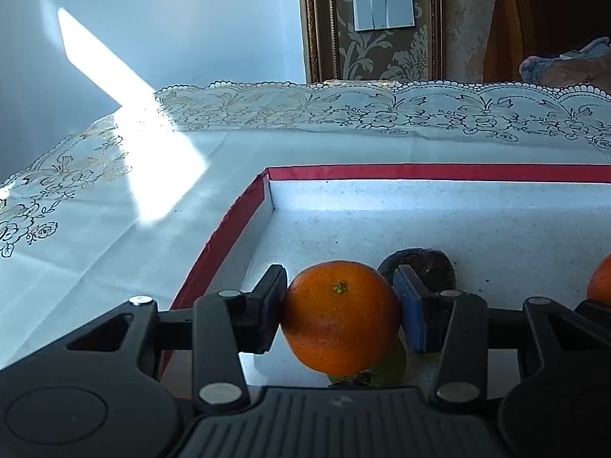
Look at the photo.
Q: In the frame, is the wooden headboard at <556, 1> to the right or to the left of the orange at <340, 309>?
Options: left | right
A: right
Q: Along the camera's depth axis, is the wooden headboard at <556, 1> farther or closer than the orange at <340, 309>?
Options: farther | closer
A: farther
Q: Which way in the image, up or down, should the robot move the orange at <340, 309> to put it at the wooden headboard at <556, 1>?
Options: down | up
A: up
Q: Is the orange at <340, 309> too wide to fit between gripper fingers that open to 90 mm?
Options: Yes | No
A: No
